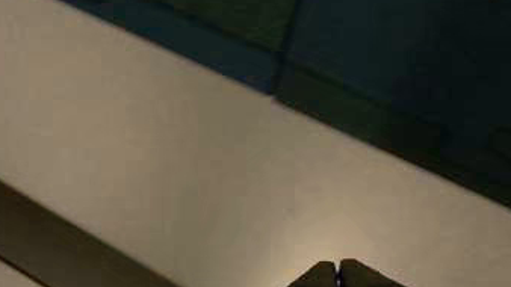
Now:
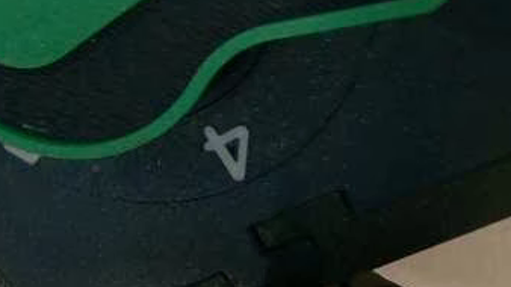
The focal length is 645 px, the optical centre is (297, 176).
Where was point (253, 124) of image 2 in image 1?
moved
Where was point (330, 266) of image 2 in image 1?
moved
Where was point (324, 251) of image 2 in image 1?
moved
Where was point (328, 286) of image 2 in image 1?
on the gripper
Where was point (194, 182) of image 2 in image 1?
moved
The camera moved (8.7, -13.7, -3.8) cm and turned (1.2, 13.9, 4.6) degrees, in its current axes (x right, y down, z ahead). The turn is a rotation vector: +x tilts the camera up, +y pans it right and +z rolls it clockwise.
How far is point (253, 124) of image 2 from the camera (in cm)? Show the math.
In image 1: it moved, so can't triangulate
Depth: about 10.3 cm
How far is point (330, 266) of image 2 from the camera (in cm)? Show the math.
In image 1: it moved, so can't triangulate
Depth: about 11.5 cm
